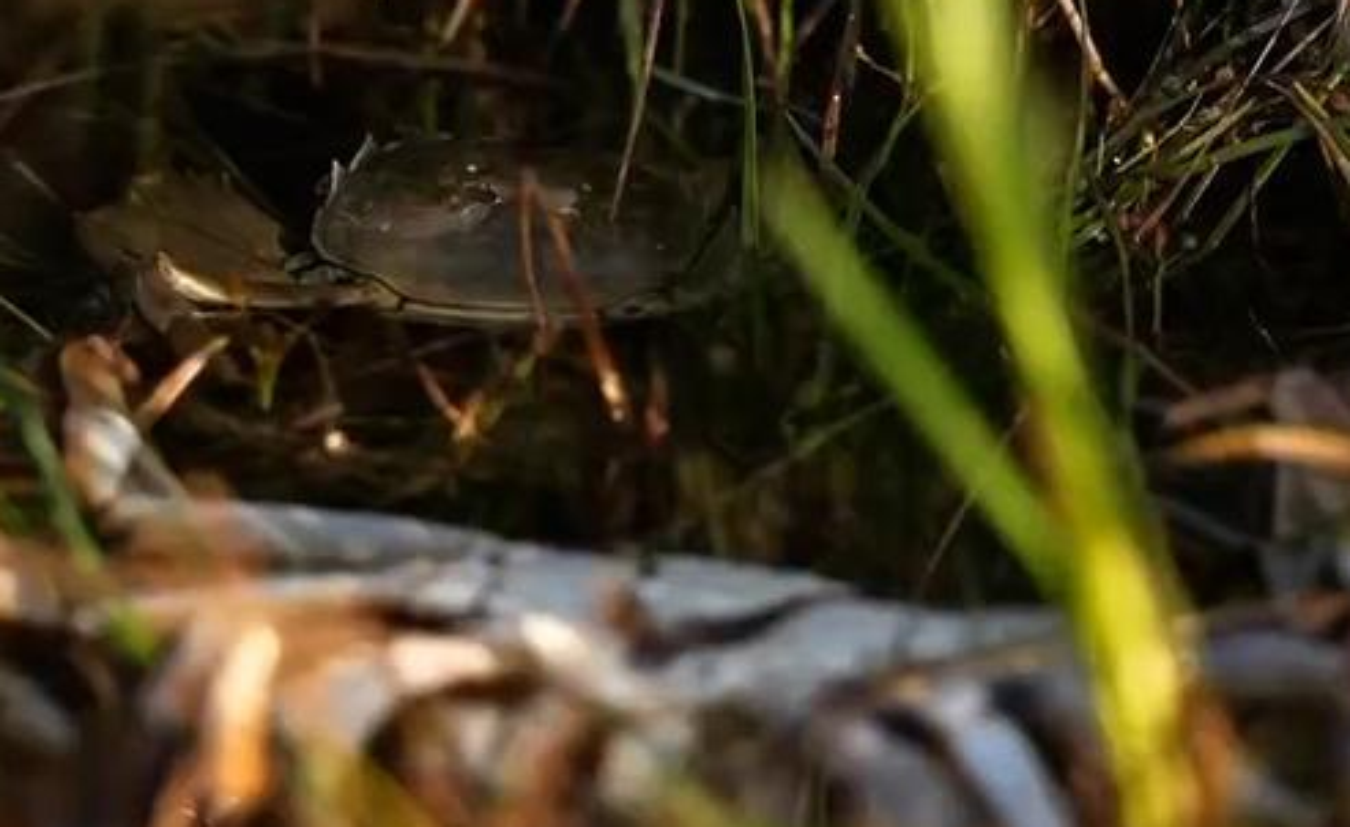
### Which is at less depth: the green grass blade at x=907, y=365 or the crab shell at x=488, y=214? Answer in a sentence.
Checking the green grass blade at x=907, y=365 against the crab shell at x=488, y=214, the one with less depth is the green grass blade.

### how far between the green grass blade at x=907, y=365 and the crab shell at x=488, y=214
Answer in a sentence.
The straight-line distance between the green grass blade at x=907, y=365 and the crab shell at x=488, y=214 is 0.214 m.

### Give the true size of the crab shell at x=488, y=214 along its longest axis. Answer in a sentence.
Tip to tip, the crab shell at x=488, y=214 measures about 0.060 m.

